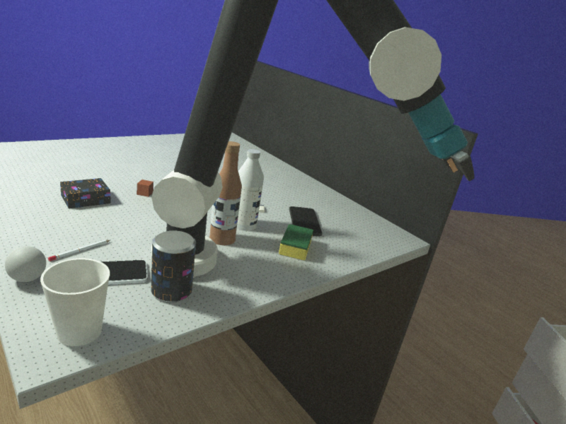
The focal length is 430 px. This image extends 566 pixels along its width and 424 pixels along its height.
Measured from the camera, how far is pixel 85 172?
3.953 feet

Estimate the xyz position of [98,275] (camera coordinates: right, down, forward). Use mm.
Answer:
(-287, 100, 663)

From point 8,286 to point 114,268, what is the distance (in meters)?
0.172

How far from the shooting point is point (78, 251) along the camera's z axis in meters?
0.851

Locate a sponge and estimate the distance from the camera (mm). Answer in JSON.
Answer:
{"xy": [296, 242], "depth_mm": 962}

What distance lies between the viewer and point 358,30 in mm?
636

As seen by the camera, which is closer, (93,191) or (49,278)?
(49,278)

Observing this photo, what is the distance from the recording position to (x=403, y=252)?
107.1cm

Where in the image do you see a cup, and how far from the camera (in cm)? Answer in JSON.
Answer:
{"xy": [76, 308], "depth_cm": 59.9}

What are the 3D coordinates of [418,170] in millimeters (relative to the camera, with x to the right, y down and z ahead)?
(359, -110, 1128)

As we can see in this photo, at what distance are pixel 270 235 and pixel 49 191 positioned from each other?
567 millimetres

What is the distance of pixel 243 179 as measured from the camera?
3.246ft

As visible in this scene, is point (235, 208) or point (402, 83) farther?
point (235, 208)

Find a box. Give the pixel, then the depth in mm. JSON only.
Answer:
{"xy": [85, 193], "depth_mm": 1011}

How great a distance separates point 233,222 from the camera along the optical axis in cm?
95.2

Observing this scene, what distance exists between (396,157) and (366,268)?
14.25 inches

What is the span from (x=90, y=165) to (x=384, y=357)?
41.96 inches

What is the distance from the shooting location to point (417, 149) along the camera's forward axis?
1120mm

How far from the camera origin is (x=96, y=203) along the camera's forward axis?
103.8cm

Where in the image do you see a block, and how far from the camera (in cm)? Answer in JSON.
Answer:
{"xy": [145, 188], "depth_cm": 111.6}
